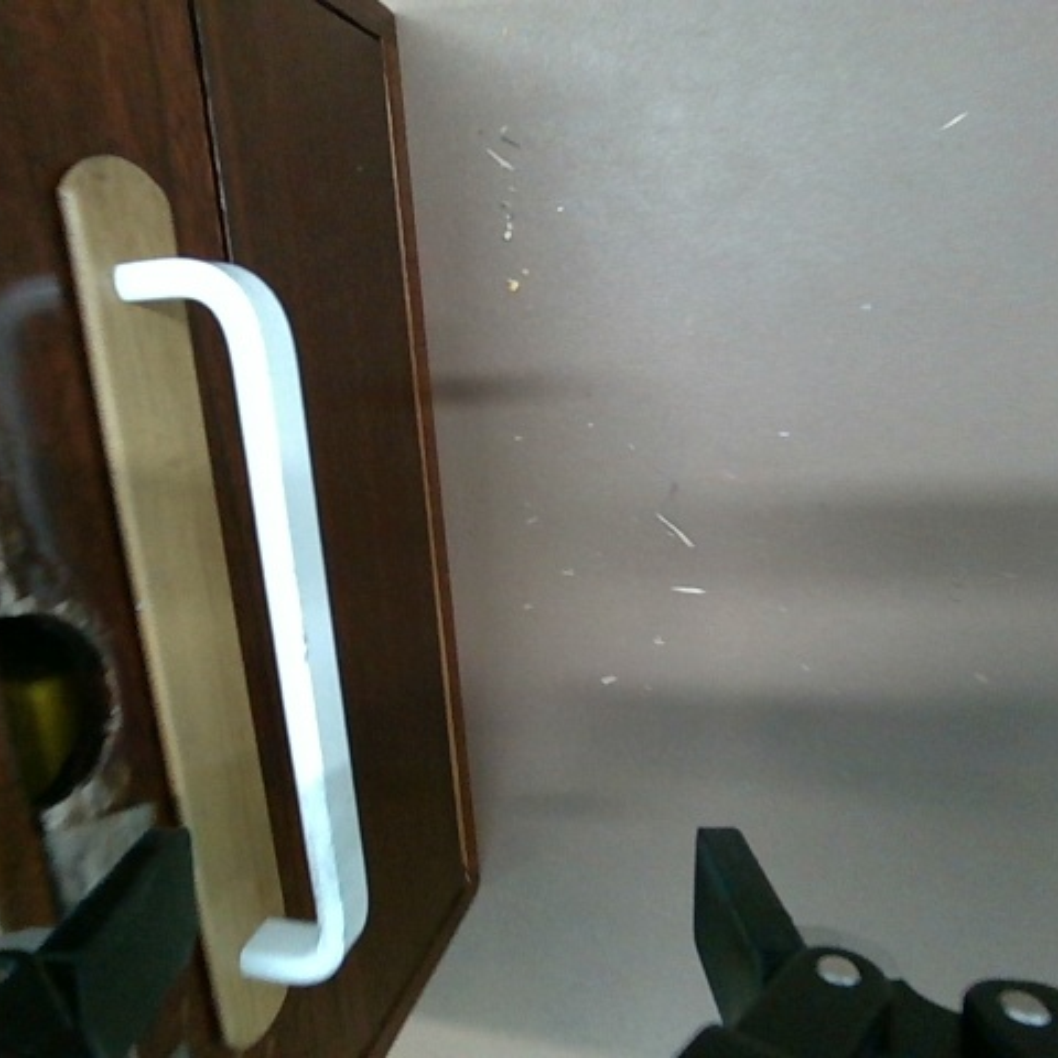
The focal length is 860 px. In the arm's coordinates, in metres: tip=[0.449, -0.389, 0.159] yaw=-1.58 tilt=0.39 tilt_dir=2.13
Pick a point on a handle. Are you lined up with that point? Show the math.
Handle: pixel (289, 953)
Where the gripper would land: (619, 578)
Error right in the image ≈ -0.044 m
Error up in the image ≈ -0.040 m
Image right, in the arm's axes = (cos(yaw), sin(yaw)) = (cos(-1.58), sin(-1.58)) = (-0.009, -1.000)
Image up, in the arm's axes = (-sin(yaw), cos(yaw)) = (1.000, -0.009)
Move = error right × image right + error up × image up = -0.044 × (-0.009, -1.000) + (-0.040) × (1.000, -0.009) = (-0.040, 0.044) m
Goal = tip + move = (0.449, -0.389) + (-0.040, 0.044) = (0.409, -0.345) m
Length of the move = √((-0.040)² + 0.044²) = 0.059 m
Lined up (within 0.02 m)? 0.059 ≥ 0.02, so no
